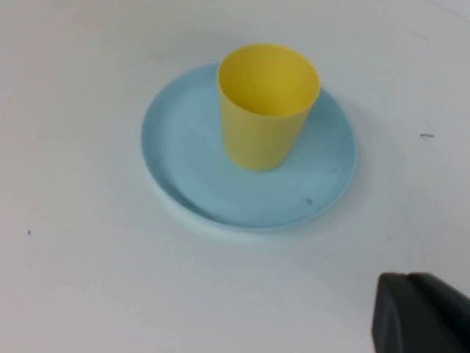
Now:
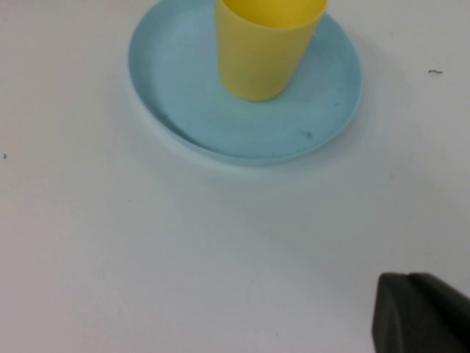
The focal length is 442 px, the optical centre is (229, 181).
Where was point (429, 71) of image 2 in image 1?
[421, 135]
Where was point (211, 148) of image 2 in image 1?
[218, 218]
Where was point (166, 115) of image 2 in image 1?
[176, 189]
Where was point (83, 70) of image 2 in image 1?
[100, 150]
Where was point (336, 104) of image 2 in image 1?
[334, 171]
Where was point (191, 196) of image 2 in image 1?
[201, 265]
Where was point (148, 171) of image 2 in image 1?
[161, 243]
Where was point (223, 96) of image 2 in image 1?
[228, 168]
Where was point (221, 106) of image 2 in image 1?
[227, 177]
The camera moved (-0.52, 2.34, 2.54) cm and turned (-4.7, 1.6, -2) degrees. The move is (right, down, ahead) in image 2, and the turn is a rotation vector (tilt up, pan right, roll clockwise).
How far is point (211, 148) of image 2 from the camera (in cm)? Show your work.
In image 1: (218, 218)
Lens distortion: small
Corrected for the turn = (218, 218) rotated by (4.7, -1.6, 2) degrees = (205, 181)
Parallax in y = 181 - 148 = 33 px
Pixels from centre = 181 - 181 = 0 px
Depth = (focal length * move down - pixels from centre * move ahead) / parallax = (442 * 2.34 - 0 * 2.54) / 33 = (1034.28 - 0) / 33 = 1034.28 / 33 = 31.3 cm
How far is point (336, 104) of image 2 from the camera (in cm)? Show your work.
In image 1: (334, 171)
Lens distortion: small
Corrected for the turn = (334, 171) rotated by (4.7, -1.6, 2) degrees = (322, 138)
Parallax in y = 138 - 104 = 34 px
Pixels from centre = 138 - 181 = -43 px
Depth = (focal length * move down - pixels from centre * move ahead) / parallax = (442 * 2.34 - (-43) * 2.54) / 34 = (1034.28 - (-109.22)) / 34 = 1143.5 / 34 = 33.6 cm
